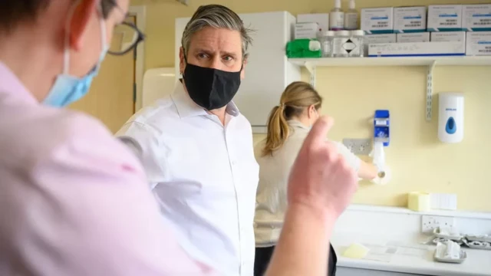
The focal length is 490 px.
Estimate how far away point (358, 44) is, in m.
2.615
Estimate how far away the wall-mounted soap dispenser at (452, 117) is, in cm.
260.0
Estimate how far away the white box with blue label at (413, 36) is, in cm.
261.7
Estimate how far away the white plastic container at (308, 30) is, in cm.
271.5
